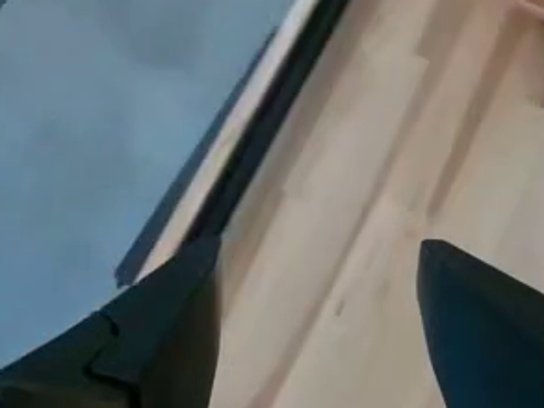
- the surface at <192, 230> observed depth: 18.4 in
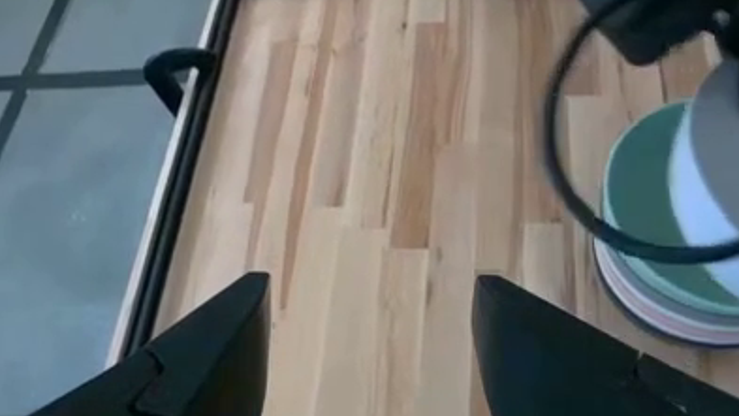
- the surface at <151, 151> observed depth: 72.9 in
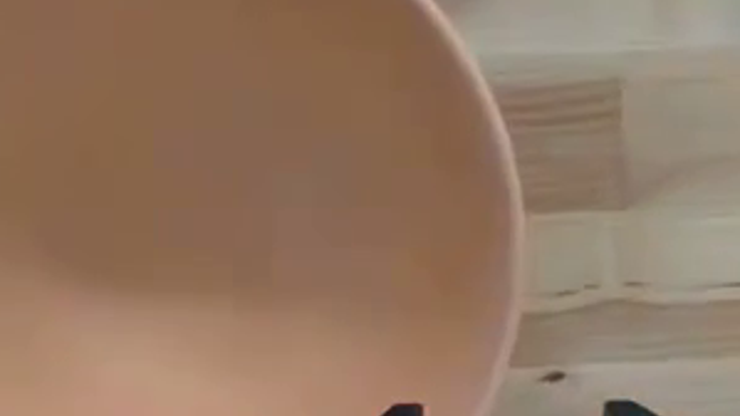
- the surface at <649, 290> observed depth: 9.1 in
